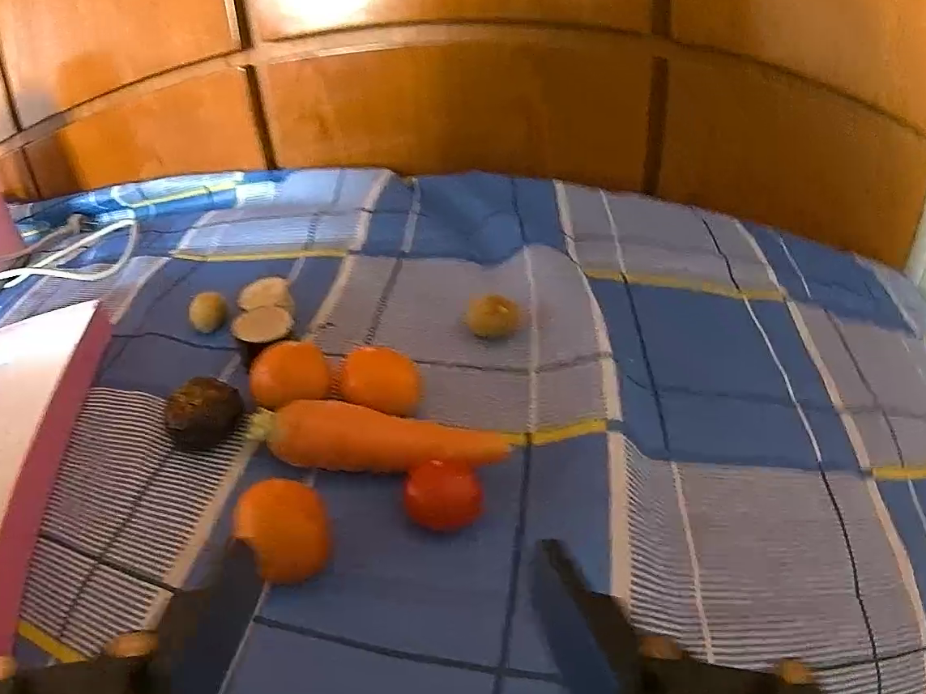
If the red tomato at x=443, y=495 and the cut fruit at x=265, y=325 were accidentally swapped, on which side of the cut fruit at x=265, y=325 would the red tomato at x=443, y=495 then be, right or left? left
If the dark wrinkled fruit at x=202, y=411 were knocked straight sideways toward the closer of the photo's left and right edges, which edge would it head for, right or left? left
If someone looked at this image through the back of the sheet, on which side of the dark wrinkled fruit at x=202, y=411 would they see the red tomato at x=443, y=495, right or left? left
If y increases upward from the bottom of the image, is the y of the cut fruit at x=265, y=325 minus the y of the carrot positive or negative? positive
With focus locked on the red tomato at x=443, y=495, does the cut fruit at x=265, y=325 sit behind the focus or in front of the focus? behind the focus
